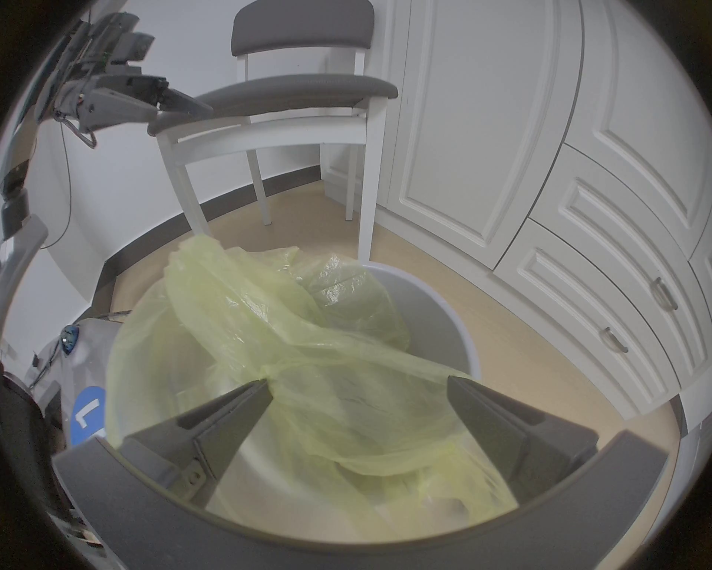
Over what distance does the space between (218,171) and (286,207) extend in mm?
361

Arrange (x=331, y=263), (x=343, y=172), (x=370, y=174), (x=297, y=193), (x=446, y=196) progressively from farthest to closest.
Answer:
(x=297, y=193), (x=343, y=172), (x=446, y=196), (x=370, y=174), (x=331, y=263)

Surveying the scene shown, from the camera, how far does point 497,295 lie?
0.490 m

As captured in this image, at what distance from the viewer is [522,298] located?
1.401 feet

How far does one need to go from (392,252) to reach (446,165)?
0.308 meters

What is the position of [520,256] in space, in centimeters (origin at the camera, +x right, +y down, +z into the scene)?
(40.6, -7.2, 38.2)

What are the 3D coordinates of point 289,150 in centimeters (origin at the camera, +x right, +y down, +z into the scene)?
(-33.3, -67.8, 81.4)

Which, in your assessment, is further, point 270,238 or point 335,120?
point 270,238

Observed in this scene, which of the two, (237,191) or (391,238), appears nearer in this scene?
(391,238)

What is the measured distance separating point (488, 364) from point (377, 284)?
0.378 meters

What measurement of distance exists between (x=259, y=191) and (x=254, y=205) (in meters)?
0.274

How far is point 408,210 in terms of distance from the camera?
1.903 ft

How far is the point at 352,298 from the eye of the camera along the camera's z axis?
207 mm

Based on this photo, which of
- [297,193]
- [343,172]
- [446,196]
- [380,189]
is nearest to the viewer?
[446,196]

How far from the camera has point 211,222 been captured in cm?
74.4

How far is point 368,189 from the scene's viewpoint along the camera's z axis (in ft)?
0.977

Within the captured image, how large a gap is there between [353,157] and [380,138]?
38.0 centimetres

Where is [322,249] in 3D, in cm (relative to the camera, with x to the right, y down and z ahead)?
(-10.9, -11.8, 62.1)

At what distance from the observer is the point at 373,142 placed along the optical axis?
0.784ft

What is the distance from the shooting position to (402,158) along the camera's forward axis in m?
0.494

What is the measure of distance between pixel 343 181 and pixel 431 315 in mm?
698

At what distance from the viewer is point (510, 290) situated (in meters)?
0.448

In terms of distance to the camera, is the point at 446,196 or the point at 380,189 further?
the point at 380,189
